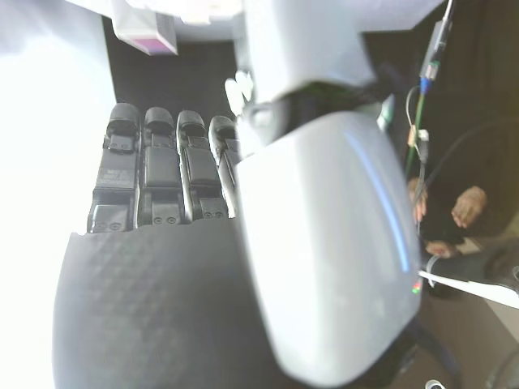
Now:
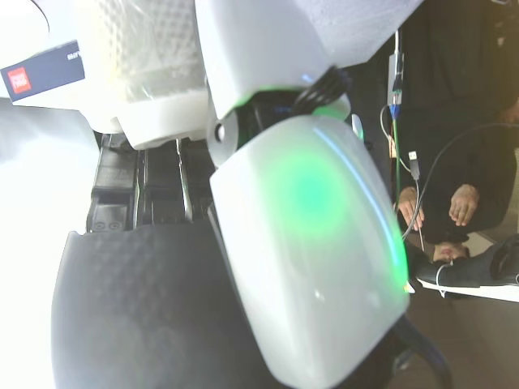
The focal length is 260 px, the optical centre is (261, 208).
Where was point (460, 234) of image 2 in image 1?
[457, 236]
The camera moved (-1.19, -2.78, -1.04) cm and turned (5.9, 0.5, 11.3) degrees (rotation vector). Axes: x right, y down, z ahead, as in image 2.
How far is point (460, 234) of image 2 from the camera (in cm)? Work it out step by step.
Same point in image 1: (457, 236)
Lens distortion: too large to triangulate
Depth by eye ≈ 55.6 cm
